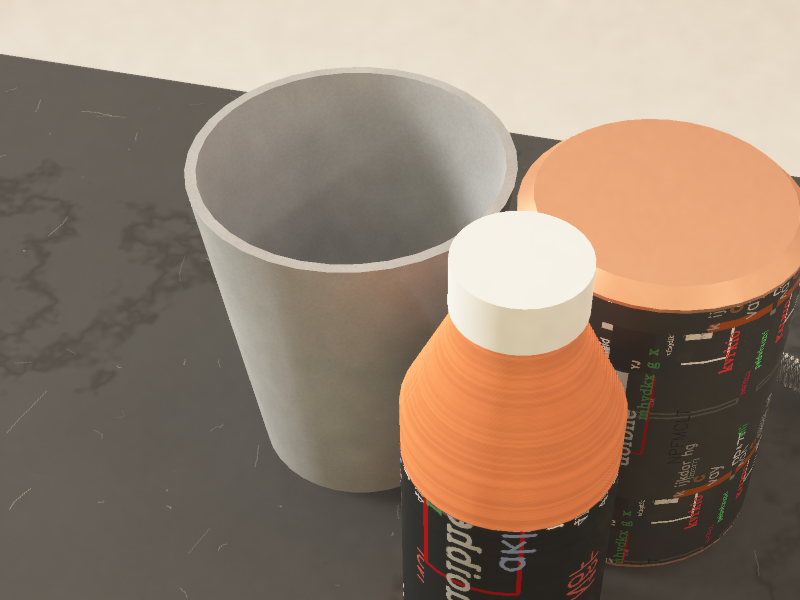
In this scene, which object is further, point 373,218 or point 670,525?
point 373,218

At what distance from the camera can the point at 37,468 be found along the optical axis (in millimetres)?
416

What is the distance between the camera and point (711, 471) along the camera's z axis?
357 mm

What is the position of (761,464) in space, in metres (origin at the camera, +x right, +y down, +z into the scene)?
(0.112, 0.051, 0.412)

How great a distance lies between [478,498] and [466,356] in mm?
32

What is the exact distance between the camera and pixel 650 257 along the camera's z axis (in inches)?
12.52

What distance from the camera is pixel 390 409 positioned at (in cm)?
37.4

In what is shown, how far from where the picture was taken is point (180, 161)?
1.732ft

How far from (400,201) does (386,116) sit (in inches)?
1.15

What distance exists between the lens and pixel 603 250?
1.050ft

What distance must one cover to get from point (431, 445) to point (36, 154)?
0.991 feet

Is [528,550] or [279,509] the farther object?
[279,509]

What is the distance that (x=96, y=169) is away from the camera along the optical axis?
0.53m

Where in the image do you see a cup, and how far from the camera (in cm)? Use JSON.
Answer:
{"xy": [341, 204], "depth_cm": 41.4}

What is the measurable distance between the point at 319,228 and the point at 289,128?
1.48 inches

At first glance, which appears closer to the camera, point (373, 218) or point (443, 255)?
point (443, 255)

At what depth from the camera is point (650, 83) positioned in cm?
182.8

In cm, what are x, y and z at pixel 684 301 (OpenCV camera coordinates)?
(6.6, 0.0, 31.1)
